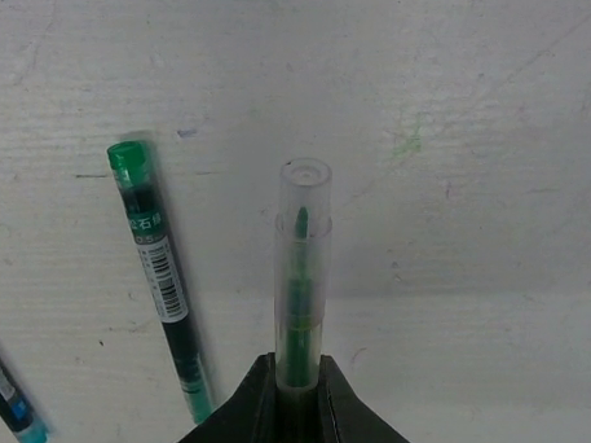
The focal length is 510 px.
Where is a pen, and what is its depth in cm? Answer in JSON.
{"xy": [128, 157], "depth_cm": 13.7}
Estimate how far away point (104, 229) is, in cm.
15.8
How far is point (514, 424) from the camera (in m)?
0.202
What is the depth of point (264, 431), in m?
0.088
